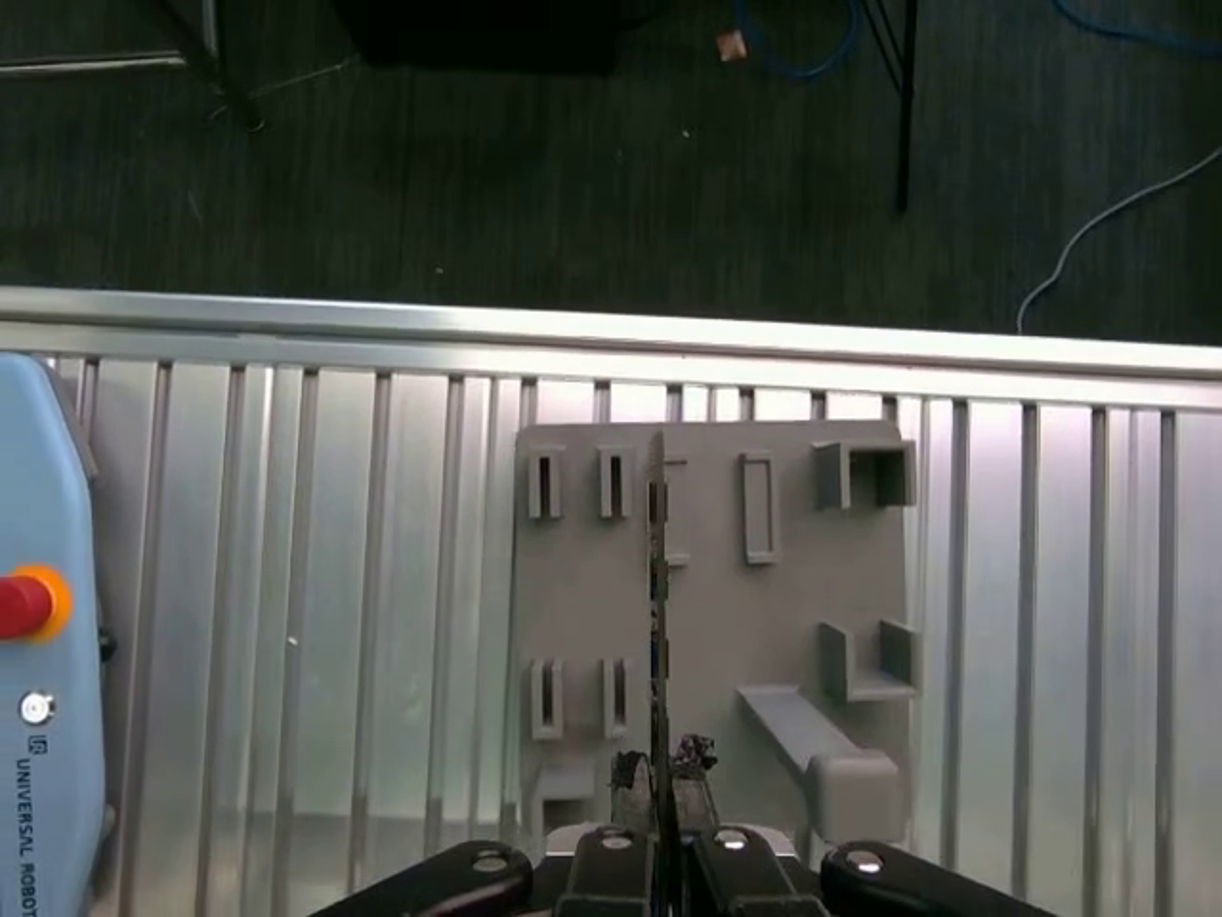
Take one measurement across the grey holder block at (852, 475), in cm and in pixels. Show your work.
Physical span ≈ 4.7 cm
Endpoints: (816, 475), (913, 475)
Apparent span = 913 - 816 = 97 px
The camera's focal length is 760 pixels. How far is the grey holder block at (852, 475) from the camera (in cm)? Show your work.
Depth = focal length * physical span / apparent span = 760 * 4.7 / 97 = 36.8 cm
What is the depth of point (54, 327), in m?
0.407
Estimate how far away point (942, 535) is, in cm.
41.3
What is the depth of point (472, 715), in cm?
40.2
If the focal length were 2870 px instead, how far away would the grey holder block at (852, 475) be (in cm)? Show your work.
Depth = focal length * physical span / apparent span = 2870 * 4.7 / 97 = 139.1 cm
